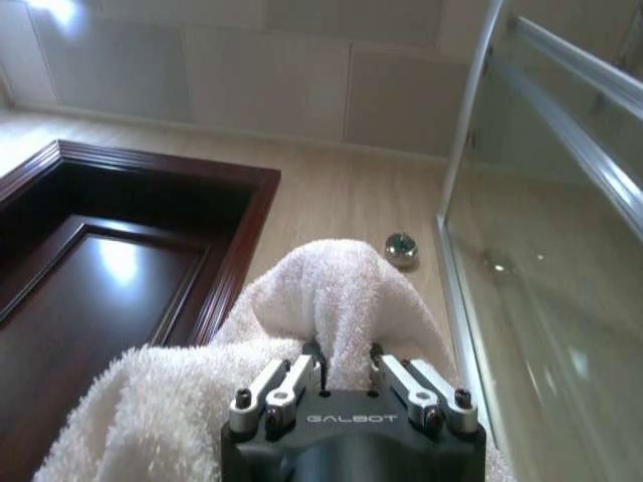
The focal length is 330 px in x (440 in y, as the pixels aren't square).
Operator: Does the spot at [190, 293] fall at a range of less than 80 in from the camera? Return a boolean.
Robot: True
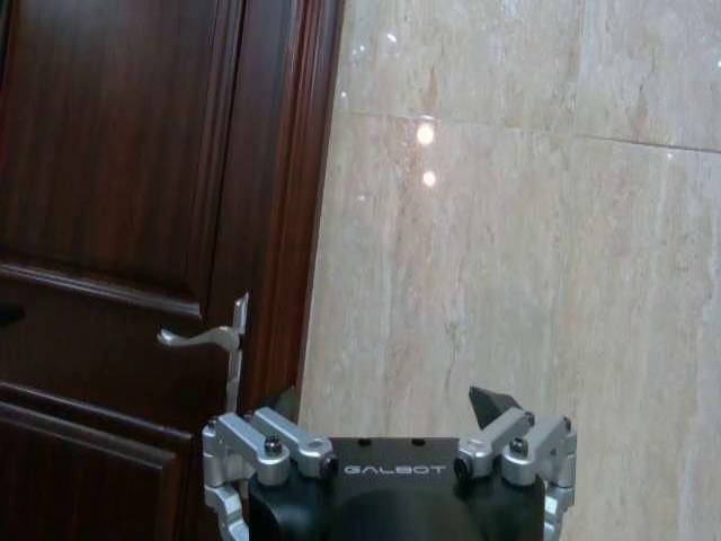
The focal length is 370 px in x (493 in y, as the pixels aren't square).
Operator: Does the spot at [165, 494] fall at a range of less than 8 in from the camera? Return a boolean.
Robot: False
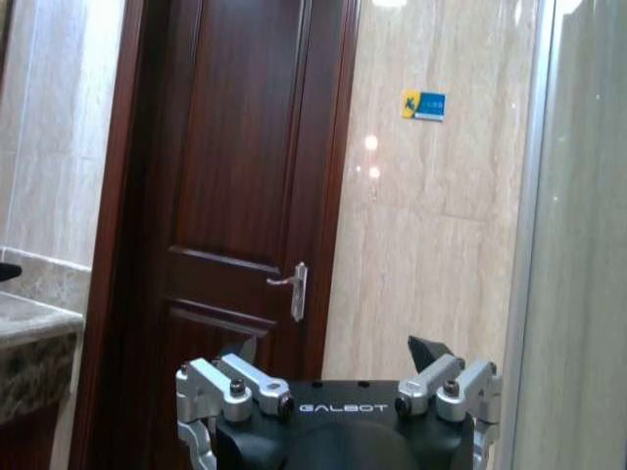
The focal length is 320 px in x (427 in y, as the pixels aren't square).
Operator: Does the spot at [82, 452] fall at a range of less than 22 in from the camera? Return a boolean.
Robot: False
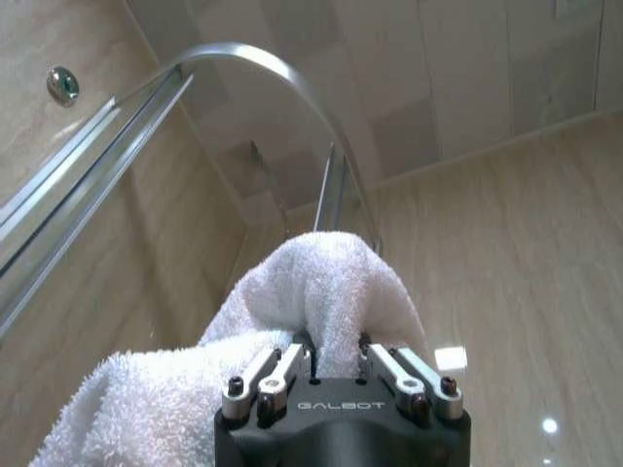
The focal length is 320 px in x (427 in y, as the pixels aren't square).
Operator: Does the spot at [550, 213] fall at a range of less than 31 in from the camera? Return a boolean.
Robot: False
